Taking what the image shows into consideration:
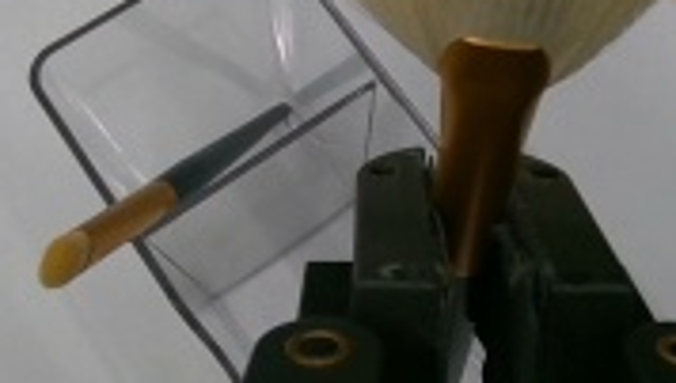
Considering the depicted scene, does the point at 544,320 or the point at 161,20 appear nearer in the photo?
the point at 544,320

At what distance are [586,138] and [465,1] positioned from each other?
0.214m

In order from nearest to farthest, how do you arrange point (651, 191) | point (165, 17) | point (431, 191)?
1. point (431, 191)
2. point (165, 17)
3. point (651, 191)

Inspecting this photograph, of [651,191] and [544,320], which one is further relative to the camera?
[651,191]

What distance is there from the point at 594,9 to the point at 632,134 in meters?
0.216

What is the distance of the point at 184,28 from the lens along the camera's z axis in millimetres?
191

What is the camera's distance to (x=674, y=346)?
0.070m

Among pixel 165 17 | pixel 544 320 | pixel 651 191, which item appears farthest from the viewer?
pixel 651 191

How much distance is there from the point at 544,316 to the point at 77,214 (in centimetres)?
22.0

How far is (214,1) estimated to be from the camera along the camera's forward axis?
189 millimetres

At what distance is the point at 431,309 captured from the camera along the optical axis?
7.6 cm

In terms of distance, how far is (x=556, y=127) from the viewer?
27.9cm

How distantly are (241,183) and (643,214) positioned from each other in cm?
15.4

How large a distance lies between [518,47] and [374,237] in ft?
0.079

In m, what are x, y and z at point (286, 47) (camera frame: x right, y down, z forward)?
(-0.014, -0.039, 0.224)

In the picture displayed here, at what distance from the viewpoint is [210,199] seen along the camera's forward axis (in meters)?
0.175

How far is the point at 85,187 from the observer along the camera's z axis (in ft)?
0.889

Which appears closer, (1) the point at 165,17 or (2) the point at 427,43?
(2) the point at 427,43

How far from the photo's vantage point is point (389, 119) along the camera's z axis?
184mm

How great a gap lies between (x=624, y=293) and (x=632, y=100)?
225 millimetres

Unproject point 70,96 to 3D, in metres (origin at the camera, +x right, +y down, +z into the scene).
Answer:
(-0.057, -0.020, 0.178)

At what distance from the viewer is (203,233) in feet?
0.639

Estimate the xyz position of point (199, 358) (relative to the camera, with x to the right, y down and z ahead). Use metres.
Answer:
(-0.042, 0.051, 0.258)
